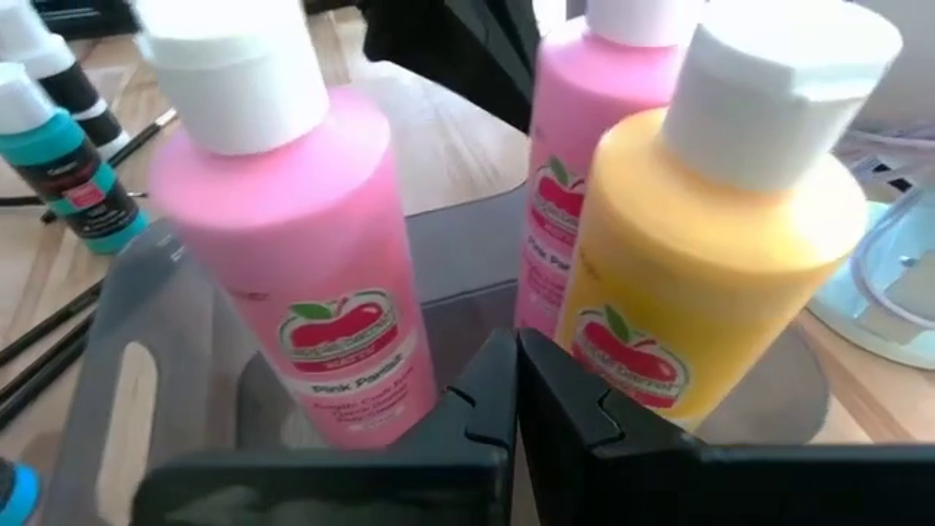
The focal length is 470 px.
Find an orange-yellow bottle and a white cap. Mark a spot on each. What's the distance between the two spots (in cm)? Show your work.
Orange-yellow bottle: pixel (725, 212), depth ≈ 7.1 cm
White cap: pixel (791, 57), depth ≈ 6.1 cm
Difference across the image ≈ 1.9 cm
Depth difference = 7.1 − 6.1 = 1.0 cm
Distance = √(difference across the image² + depth difference²) = √(1.9² + 1.0²) = 2.1 cm
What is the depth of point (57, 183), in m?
0.23
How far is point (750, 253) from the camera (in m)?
0.07
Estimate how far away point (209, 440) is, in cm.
19.9
